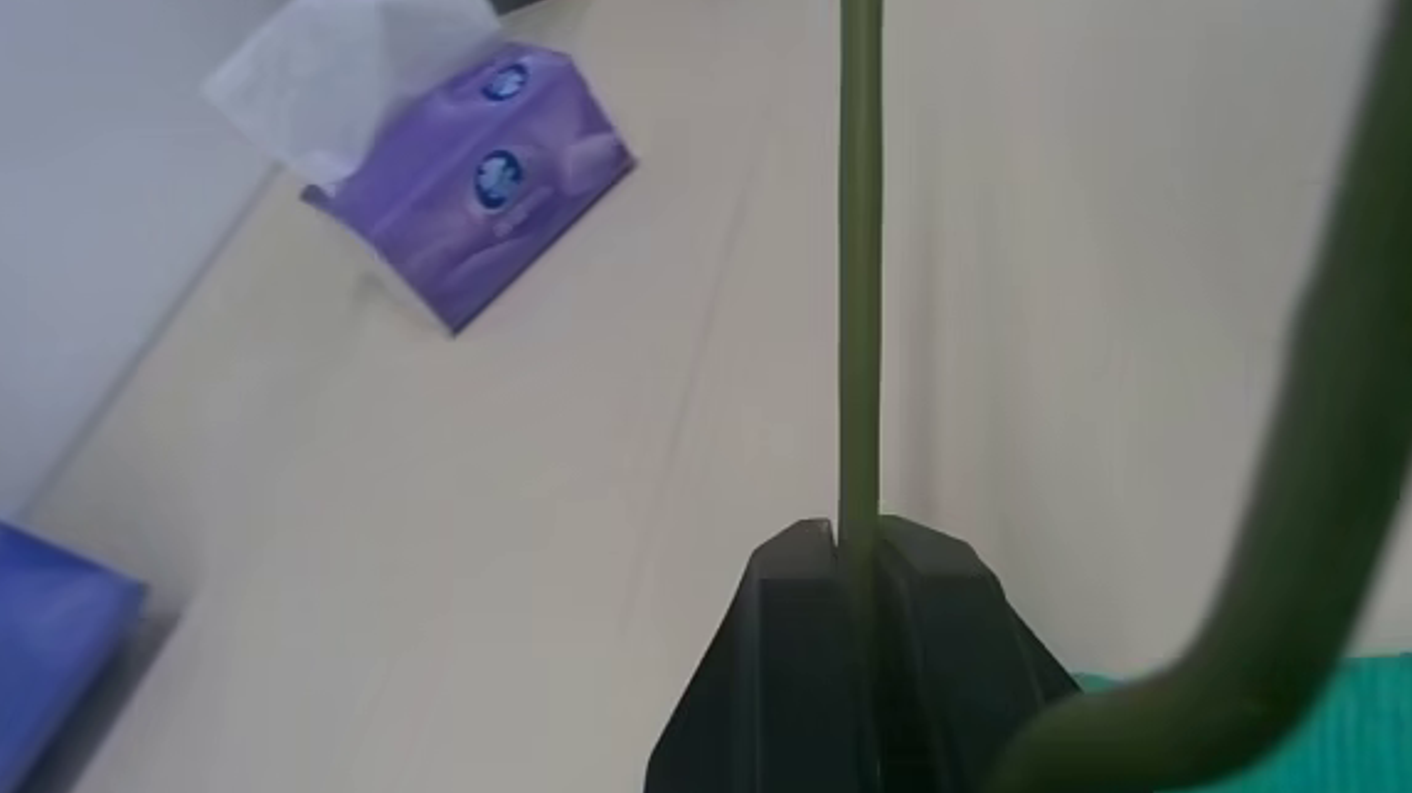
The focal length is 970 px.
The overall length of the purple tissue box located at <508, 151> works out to 11.1 cm.
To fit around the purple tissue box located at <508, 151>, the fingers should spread 7.8 cm.
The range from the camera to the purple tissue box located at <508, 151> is 39.8 cm.
